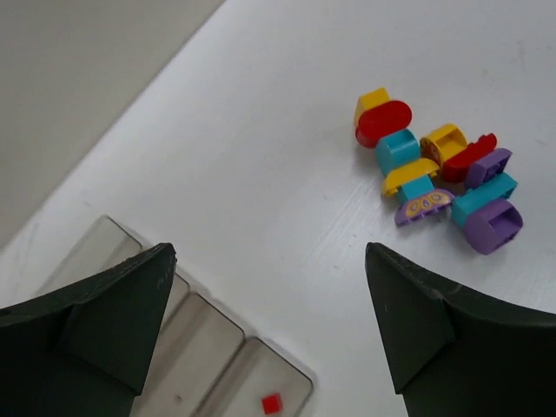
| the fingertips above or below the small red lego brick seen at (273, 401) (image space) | above |
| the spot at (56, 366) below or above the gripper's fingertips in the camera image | below |
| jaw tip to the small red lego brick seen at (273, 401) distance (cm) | 26 |
